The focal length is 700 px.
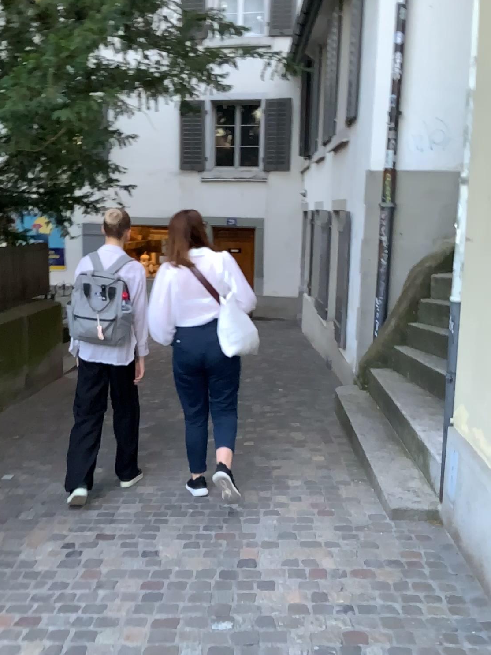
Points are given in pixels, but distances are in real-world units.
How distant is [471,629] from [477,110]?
2056 millimetres

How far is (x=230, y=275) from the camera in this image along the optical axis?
12.8 feet

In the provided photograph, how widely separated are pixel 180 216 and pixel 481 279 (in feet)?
5.52

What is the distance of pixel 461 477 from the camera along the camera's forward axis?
127 inches

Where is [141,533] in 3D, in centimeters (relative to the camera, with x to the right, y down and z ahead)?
(-54, 106, 358)

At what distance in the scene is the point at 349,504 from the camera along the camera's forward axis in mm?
3927

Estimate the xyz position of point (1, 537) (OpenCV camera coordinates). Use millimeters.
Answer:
(-1252, 1078, 3584)

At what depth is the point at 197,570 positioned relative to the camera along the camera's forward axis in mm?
3162

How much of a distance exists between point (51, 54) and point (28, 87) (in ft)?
0.71

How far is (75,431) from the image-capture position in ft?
13.4

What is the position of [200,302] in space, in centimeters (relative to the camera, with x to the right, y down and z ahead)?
(-25, -14, 388)

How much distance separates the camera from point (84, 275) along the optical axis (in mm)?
3959

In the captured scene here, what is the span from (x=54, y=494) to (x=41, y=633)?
63.1 inches

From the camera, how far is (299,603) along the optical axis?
284 centimetres

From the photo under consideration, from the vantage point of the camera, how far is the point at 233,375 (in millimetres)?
4049

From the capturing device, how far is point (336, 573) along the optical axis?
3.09m

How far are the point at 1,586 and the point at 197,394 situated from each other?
4.80ft

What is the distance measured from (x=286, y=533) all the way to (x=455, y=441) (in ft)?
3.17
